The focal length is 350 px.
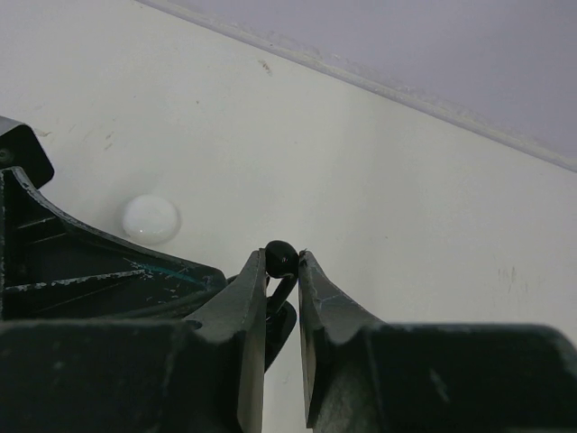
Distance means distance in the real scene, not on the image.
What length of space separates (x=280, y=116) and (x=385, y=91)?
0.181 m

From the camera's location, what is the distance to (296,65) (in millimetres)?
516

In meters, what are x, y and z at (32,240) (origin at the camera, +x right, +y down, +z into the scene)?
(-0.114, 0.010, 0.155)

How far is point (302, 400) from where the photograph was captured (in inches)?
11.61

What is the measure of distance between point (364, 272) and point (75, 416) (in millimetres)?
359

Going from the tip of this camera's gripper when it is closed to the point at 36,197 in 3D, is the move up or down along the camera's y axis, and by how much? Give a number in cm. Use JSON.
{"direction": "up", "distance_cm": 2.6}

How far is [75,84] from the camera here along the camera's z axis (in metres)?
0.399

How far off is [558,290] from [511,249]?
2.79 inches

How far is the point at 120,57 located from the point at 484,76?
480mm

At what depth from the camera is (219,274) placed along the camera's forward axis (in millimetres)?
154

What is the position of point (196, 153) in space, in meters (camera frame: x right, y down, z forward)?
(-0.103, -0.072, 0.394)

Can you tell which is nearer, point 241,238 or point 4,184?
point 4,184

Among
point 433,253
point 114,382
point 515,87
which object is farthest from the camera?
point 515,87

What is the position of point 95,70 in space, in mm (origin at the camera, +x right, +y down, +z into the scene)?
(-231, -175, 416)

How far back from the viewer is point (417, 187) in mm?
455

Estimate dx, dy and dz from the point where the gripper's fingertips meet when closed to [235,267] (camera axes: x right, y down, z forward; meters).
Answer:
(-0.049, 0.031, 0.190)

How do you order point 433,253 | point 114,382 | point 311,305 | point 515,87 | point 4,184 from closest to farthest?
point 114,382 → point 311,305 → point 4,184 → point 433,253 → point 515,87

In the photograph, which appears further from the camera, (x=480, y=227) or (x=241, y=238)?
(x=480, y=227)

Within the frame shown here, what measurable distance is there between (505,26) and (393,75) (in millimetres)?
142

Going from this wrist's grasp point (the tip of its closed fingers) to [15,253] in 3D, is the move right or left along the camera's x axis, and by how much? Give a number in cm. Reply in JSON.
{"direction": "left", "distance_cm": 10.8}

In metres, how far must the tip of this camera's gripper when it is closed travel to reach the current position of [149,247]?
0.219

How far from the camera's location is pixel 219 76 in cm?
46.5

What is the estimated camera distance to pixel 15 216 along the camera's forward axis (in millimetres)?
153

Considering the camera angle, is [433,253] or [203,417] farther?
[433,253]

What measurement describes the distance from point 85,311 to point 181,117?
32.1cm

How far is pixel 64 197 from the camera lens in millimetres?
330

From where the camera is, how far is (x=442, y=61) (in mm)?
472
